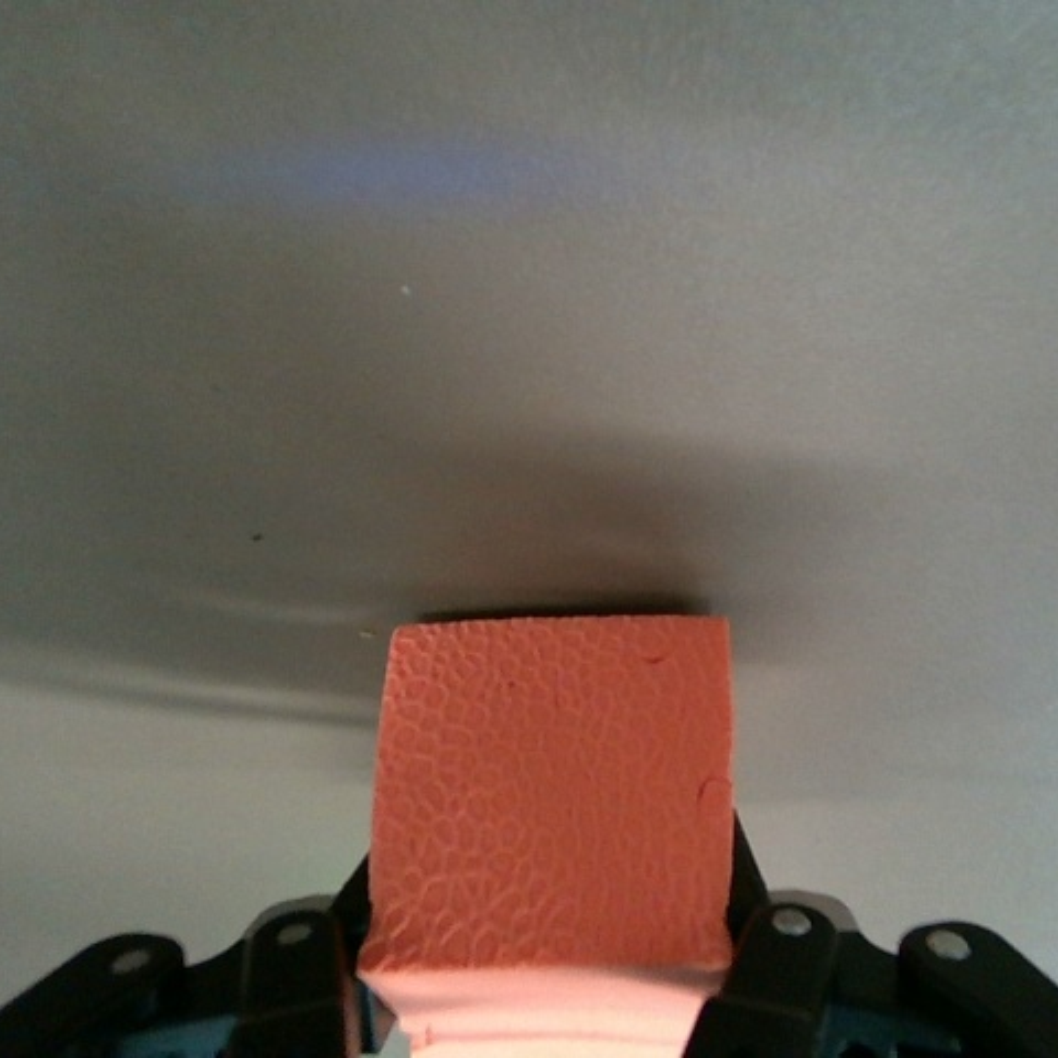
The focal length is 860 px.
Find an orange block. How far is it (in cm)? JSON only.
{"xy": [556, 814], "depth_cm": 12.4}
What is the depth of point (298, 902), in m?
0.13
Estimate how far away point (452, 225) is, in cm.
10.2
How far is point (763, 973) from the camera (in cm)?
10.2
